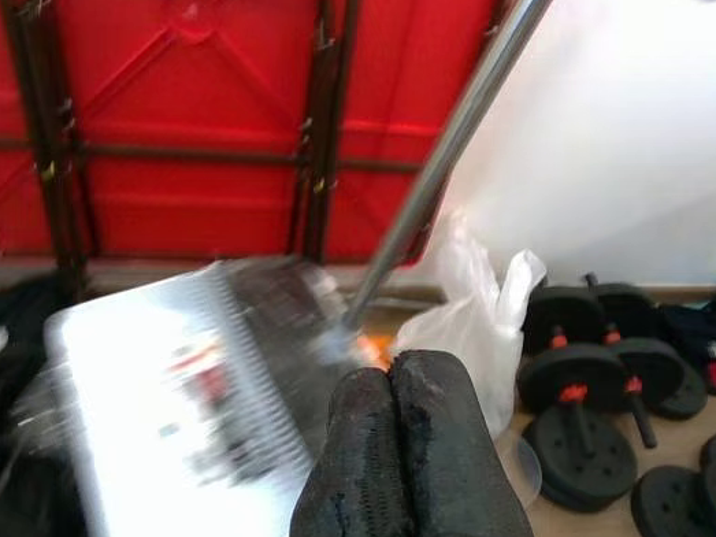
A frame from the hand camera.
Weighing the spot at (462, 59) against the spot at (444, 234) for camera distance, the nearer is the spot at (462, 59).
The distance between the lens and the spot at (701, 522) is 999 mm.
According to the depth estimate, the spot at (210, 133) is 859 mm from the camera.
